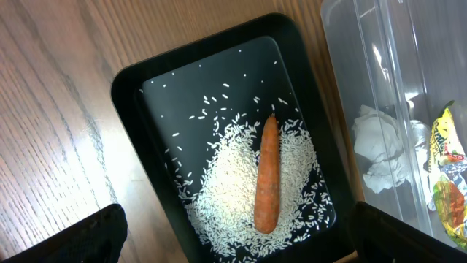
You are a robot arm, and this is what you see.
Q: I'm about to grab the orange carrot. How wide is it (millimetres)? Return JSON.
A: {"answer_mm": 24}
Q: wondering how long the orange carrot is
(Unit: millimetres) Return JSON.
A: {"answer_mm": 127}
Q: Depth of the orange carrot from the viewer (millimetres)? Return JSON.
A: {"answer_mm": 256}
